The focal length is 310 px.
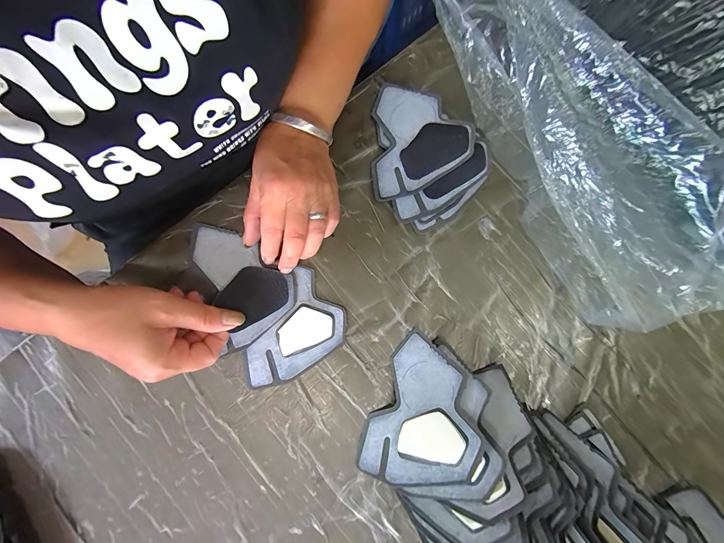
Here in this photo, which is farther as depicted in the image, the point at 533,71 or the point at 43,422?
the point at 43,422

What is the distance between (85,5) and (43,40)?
2.7 centimetres

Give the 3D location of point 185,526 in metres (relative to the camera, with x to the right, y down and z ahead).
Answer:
(-0.156, 0.225, 0.275)

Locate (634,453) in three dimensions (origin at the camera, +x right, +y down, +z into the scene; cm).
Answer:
(25.7, 17.2, 29.4)

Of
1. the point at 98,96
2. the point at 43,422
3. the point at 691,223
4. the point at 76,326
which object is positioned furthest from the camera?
the point at 43,422

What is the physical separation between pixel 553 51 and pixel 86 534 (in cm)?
54.8

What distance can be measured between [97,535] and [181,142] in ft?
1.122

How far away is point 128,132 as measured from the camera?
19.4cm

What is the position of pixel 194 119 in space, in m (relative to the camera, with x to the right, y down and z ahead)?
(-0.112, -0.102, 0.207)

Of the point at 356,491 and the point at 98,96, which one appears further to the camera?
the point at 356,491

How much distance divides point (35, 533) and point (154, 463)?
0.362ft

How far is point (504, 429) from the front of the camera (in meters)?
0.261

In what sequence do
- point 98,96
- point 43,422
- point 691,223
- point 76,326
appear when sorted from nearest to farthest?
point 98,96 → point 76,326 → point 691,223 → point 43,422

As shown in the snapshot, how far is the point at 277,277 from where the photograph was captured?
0.975ft

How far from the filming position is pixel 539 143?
0.251 metres

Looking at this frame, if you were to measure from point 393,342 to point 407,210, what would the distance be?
13.2 cm

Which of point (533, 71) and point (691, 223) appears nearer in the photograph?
point (533, 71)

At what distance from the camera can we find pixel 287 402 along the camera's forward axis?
29.5cm

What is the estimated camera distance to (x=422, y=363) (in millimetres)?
290

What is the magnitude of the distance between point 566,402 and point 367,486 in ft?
0.669

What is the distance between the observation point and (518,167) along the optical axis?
0.324 metres

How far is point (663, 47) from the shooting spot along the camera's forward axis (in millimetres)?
263

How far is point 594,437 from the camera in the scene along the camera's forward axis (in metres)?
0.283
